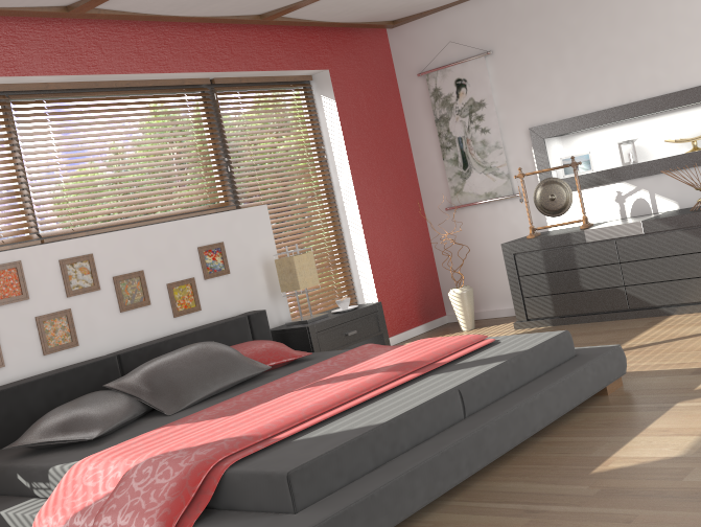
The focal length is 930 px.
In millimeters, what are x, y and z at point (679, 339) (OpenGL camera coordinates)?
(1774, -409, -4924)

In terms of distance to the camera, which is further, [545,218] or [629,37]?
[545,218]

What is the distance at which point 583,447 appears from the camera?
3.43 meters

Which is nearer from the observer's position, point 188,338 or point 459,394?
point 459,394

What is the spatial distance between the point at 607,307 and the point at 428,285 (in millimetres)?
1775

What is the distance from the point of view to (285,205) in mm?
6546

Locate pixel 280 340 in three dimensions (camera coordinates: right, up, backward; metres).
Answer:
(-0.43, -0.47, -5.75)

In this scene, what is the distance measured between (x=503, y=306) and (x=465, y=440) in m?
4.00

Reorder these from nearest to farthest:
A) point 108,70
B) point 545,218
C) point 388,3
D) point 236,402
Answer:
point 236,402 < point 108,70 < point 388,3 < point 545,218

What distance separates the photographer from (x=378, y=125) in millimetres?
7164

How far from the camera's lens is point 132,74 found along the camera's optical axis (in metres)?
5.53

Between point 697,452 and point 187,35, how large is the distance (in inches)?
161

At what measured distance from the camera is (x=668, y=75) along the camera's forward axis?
5.98m

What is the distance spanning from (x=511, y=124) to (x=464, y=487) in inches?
159

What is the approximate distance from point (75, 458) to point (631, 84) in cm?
432

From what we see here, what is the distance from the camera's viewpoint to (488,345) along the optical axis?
422 centimetres

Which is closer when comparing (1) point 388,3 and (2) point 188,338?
(2) point 188,338

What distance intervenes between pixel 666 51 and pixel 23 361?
170 inches

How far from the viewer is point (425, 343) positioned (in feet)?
14.3

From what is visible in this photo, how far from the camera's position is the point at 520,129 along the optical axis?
6762 millimetres

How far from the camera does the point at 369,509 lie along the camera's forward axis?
2.82 meters

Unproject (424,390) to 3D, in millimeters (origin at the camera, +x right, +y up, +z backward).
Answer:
(285, -484, -3548)

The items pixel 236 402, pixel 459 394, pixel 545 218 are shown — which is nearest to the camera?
pixel 459 394
